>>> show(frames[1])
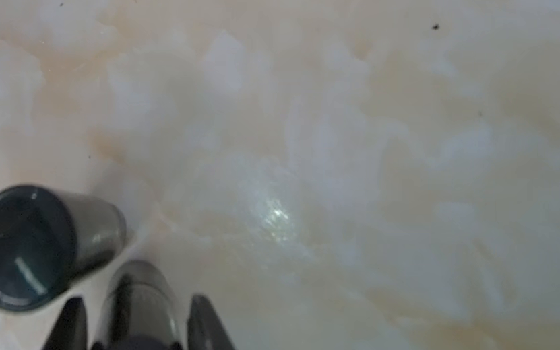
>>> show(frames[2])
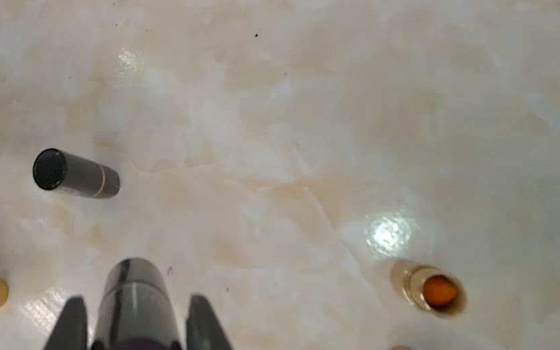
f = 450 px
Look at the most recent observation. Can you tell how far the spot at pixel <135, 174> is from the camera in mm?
approximately 284 mm

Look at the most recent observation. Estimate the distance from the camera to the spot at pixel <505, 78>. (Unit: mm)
approximately 286 mm

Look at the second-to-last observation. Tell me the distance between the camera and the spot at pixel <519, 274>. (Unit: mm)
approximately 176 mm

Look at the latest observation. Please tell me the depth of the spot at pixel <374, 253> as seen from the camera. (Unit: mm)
approximately 278 mm

